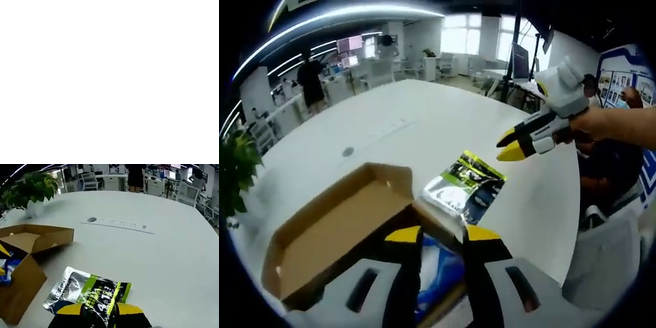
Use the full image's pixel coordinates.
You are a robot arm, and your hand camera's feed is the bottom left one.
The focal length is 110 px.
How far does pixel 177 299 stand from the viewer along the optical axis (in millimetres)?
179

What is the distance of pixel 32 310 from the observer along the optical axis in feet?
0.53

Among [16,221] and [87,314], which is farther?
[16,221]

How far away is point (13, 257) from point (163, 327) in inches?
15.74

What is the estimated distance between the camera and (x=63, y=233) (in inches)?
10.25

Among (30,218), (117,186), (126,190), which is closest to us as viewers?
(30,218)

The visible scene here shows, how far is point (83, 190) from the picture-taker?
304.1 cm

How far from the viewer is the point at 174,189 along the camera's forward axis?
3142 millimetres

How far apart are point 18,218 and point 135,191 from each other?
2464 millimetres

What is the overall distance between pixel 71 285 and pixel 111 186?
3.05m

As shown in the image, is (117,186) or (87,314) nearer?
(87,314)

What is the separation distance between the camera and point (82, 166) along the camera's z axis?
13.997ft

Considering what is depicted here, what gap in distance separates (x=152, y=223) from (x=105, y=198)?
42.3cm

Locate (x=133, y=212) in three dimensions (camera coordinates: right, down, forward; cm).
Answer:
(11.4, -15.9, 48.8)

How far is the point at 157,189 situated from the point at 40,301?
3.03 m

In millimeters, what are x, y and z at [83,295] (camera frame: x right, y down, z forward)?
(-52, 99, 196)

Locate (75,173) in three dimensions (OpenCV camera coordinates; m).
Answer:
(-1.646, -3.901, 4.548)

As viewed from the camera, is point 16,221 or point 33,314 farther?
point 16,221

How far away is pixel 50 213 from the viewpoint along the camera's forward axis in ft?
1.85

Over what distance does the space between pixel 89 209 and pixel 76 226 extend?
0.18 meters

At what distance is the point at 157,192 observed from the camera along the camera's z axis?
2.37m

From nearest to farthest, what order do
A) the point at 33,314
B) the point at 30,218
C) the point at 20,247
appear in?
the point at 33,314, the point at 20,247, the point at 30,218

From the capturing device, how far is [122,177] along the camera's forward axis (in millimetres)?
2587
